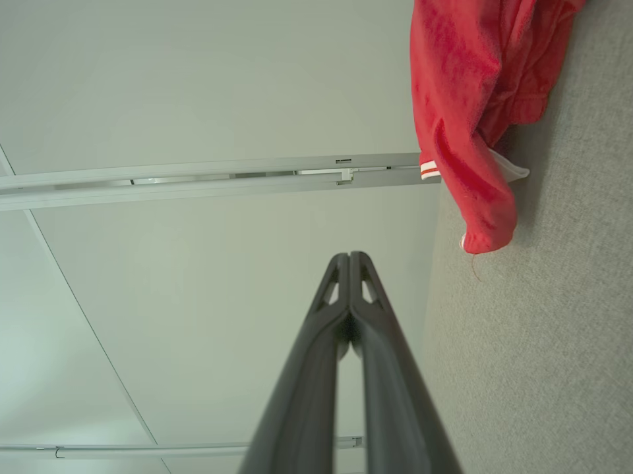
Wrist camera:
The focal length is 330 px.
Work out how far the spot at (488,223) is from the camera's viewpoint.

The z-distance from the camera to the spot at (488,223) is 0.195m.

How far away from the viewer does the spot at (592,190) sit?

Judging by eye, the spot at (592,190) is 0.145m from the camera.

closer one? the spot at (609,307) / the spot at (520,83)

For the spot at (609,307) versus the spot at (520,83), closer to the camera is the spot at (609,307).

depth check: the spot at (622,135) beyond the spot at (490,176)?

No

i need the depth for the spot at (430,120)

Measured from the camera, the spot at (430,120) is 0.200m away.

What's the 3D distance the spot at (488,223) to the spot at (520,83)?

Taking depth into account, the spot at (488,223) and the spot at (520,83) are 0.081m apart.

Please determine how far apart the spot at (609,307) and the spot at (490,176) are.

Measured point to point, the spot at (609,307) and the spot at (490,176) are 0.088m apart.

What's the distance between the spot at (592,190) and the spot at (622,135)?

The straight-line distance between the spot at (592,190) and the spot at (622,135) is 0.028m.

